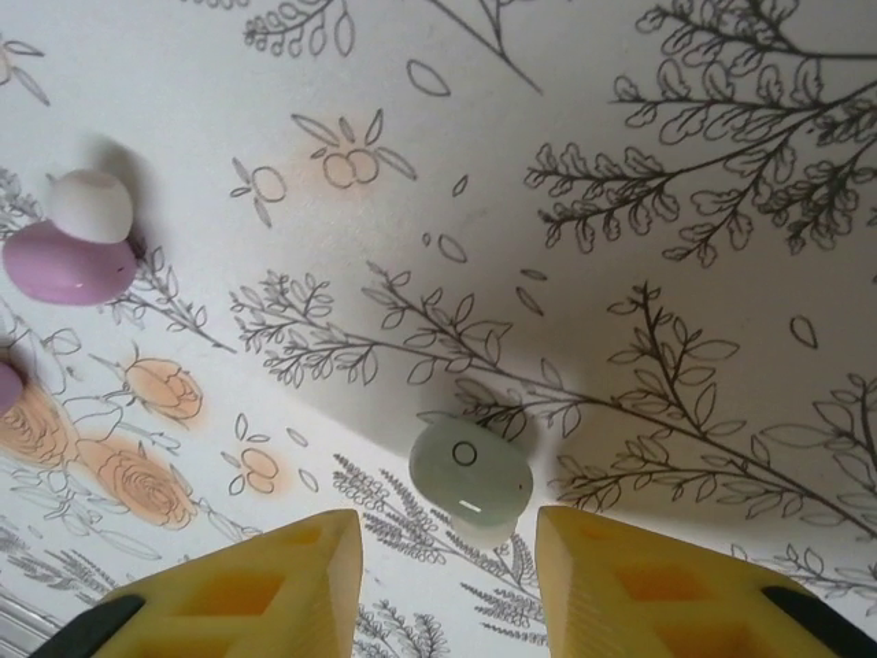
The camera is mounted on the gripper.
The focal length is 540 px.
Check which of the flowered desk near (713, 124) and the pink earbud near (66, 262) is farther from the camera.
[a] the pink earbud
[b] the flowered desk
[a]
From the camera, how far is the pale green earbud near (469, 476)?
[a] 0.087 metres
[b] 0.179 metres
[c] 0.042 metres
[a]
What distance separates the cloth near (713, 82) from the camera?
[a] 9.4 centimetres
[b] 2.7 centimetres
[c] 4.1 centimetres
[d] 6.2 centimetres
[d]
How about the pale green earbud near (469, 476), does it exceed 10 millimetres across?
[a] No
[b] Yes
[b]
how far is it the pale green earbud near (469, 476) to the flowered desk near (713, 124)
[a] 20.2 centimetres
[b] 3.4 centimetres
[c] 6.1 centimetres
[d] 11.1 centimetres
[c]
